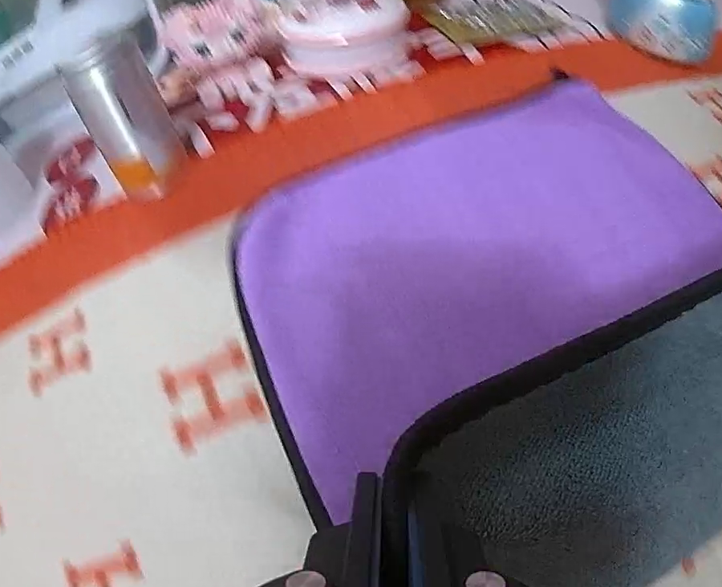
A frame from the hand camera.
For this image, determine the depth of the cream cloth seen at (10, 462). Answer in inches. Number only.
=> 8.8
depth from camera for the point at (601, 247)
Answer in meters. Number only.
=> 0.241
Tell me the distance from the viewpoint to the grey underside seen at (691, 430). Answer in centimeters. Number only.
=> 13.8
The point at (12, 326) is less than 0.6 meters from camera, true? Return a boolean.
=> true
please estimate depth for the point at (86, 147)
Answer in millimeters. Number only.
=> 380
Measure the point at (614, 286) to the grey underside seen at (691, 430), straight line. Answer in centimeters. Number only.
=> 10.4
